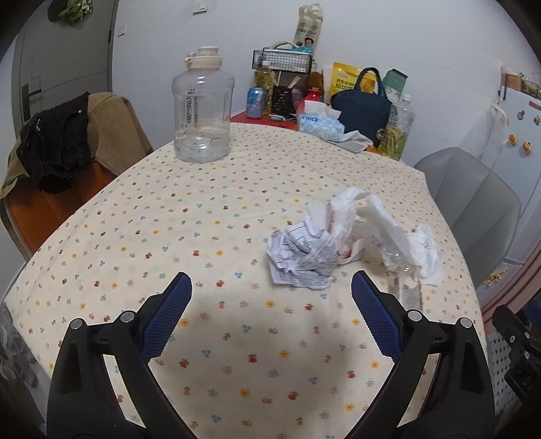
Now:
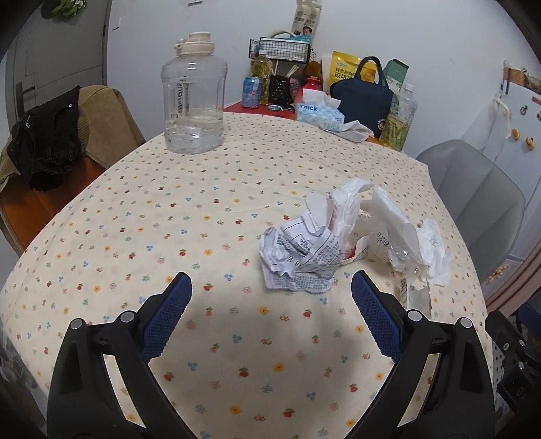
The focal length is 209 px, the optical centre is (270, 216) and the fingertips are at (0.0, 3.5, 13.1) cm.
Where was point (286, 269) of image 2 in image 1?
[290, 267]
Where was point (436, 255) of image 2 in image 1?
[428, 257]
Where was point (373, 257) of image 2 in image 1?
[369, 258]
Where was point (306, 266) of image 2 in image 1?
[308, 264]
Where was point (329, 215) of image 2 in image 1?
[327, 220]
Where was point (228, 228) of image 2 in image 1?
[237, 232]
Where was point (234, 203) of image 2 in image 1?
[242, 209]
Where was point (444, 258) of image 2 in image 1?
[436, 260]
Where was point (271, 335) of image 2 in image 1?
[277, 325]
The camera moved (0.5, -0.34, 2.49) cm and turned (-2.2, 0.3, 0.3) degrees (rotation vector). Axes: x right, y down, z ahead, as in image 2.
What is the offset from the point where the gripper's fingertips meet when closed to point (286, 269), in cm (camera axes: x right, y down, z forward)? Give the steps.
In image 1: (290, 267)
Lens distortion: small
Corrected for the turn = (290, 267) rotated by (2.2, -0.3, -0.3) degrees = (289, 258)
Disparity in y = 258 − 269 = -11 px
Pixels from centre = 258 − 216 = 42 px
Depth = (focal length × move down − pixels from centre × move ahead) / disparity = (209 × (-0.34) − 42 × 2.49) / (-11) = (-71.06 − 104.58) / (-11) = -175.64 / (-11) = 16.0 cm
Right of the camera = (x − centre x) × depth / focal length = (286 − 270) × 16.0 / 209 = 1.2 cm
Down from the camera = (y − centre y) × depth / focal length = (269 − 216) × 16.0 / 209 = 4.1 cm
From the fingertips = (right, down, depth) − fingertips = (1.2, 4.1, 16.0) − (0.0, 3.5, 13.1) = (1.2, 0.6, 2.9) cm
Between the fingers? no
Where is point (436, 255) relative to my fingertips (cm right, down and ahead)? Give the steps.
In image 1: (428, 257)
Lens distortion: too large to triangulate
Depth by eye ≈ 20.7 cm
Right of the camera ≈ 22.0 cm
Down from the camera ≈ 5.3 cm
From the fingertips = (right, down, depth) − fingertips = (22.0, 5.3, 20.7) − (0.0, 3.5, 13.1) = (22.0, 1.8, 7.6) cm
Between the fingers? no
